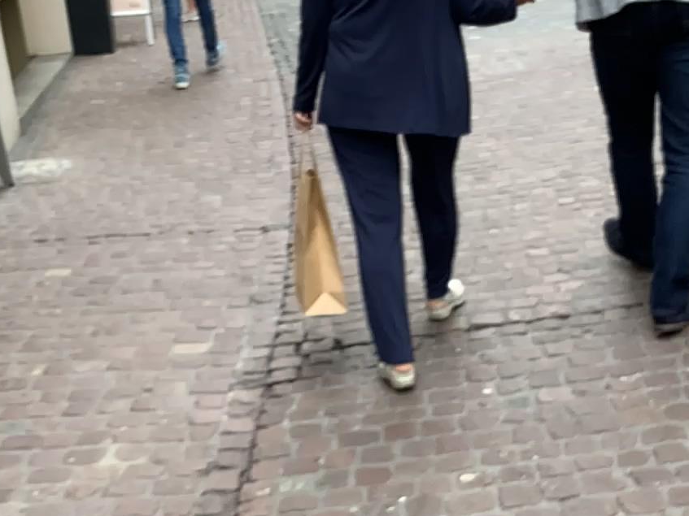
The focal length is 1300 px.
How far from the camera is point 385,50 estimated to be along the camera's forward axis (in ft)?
11.5

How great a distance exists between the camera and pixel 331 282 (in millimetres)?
4443

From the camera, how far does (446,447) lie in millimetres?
3238

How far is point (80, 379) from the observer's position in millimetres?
3976

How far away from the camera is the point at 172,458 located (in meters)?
3.39

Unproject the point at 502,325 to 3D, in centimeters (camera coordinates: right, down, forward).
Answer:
(48, 21, 398)

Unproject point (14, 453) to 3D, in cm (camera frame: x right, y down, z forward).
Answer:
(-88, 52, 350)

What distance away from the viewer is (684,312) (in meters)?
3.67

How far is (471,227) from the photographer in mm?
4950

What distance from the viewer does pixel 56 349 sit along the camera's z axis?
4.25 meters

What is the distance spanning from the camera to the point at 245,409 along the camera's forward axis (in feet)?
12.0
